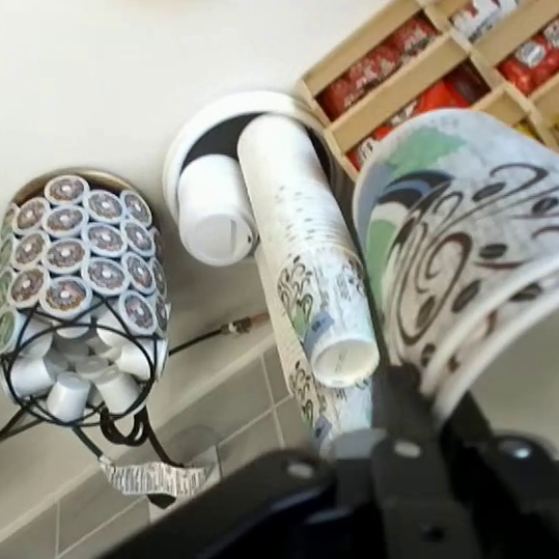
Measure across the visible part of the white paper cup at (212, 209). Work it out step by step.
Real span: about 13.1 cm
Edge pixels: (200, 158), (226, 264)
Apparent span = sqrt((226 - 200)^2 + (264 - 158)^2) = 109 px
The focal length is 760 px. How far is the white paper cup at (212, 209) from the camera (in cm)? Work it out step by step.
Distance from the camera = focal length * real span / apparent span = 760 * 13.1 / 109 = 91.3 cm
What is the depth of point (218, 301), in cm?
100.2
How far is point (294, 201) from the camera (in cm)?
75.6
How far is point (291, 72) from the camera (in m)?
0.884
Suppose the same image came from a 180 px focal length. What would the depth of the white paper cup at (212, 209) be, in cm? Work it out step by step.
Distance from the camera = focal length * real span / apparent span = 180 * 13.1 / 109 = 21.6 cm
